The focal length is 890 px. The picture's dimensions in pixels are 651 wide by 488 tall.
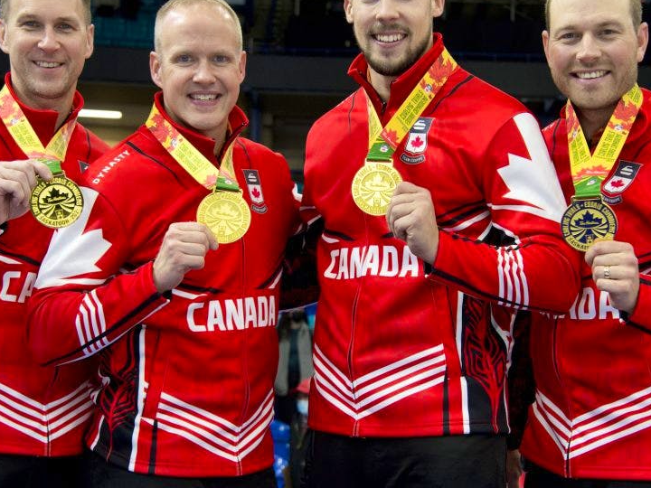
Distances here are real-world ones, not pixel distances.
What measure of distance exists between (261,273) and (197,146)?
40 centimetres

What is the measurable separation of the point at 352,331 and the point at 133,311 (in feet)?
1.85

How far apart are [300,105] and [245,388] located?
1334cm

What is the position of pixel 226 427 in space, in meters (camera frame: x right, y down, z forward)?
(-0.26, 0.48, 2.33)

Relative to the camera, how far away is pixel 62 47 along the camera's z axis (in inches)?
108

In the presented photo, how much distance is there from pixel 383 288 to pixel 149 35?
13.0 m

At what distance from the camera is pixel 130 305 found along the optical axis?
223 centimetres

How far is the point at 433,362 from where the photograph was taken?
223 cm

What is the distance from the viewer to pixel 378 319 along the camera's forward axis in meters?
2.29

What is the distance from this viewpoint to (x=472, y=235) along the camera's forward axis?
2.37 meters

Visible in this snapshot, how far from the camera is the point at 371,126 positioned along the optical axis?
2435 mm

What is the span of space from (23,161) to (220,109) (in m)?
0.55

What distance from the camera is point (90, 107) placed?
49.6ft

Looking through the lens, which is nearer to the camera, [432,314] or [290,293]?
[432,314]

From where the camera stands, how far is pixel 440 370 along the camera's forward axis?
7.31 ft

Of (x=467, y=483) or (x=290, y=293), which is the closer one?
(x=467, y=483)

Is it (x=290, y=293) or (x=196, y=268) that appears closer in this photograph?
(x=196, y=268)

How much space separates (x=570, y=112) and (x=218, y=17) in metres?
1.03

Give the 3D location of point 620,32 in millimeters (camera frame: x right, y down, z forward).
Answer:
(809, -578, 2429)

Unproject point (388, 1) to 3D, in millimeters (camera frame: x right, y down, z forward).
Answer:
(171, -661, 2416)

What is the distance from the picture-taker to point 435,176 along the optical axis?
2345 mm
